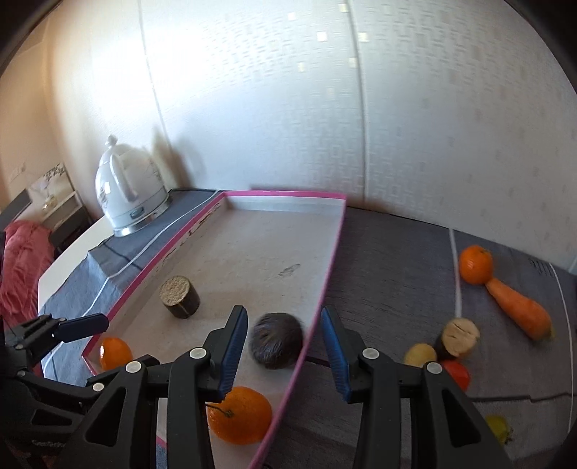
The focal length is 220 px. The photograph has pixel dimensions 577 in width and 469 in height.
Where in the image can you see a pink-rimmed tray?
(326, 265)

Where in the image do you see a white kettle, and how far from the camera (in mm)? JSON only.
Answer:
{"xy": [126, 191], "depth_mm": 282}

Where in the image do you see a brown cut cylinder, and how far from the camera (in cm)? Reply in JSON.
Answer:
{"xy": [179, 295], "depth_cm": 18.0}

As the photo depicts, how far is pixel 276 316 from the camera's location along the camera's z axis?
156 millimetres

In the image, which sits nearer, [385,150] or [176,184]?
[385,150]

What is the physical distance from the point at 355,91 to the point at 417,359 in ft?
0.840

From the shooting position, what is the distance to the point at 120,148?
1.008 feet

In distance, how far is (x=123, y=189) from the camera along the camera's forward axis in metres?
0.278

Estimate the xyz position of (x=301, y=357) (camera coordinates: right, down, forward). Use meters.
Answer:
(0.011, 0.063, 0.122)

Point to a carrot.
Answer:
(519, 310)

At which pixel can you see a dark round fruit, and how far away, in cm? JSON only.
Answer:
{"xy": [277, 341], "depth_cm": 14.0}

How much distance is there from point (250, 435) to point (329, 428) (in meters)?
0.050

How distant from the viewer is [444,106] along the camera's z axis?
0.476 feet

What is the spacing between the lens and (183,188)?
1.507 feet

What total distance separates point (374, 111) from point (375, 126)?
1.9cm

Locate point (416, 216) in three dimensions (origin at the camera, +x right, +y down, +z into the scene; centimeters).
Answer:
(17.0, -4.5, 24.6)

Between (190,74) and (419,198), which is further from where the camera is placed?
(190,74)

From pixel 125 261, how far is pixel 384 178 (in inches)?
14.97

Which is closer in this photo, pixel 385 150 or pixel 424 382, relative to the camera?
pixel 424 382

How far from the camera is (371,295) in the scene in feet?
0.588

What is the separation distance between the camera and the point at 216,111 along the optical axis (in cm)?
28.7

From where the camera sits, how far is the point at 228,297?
0.670 feet
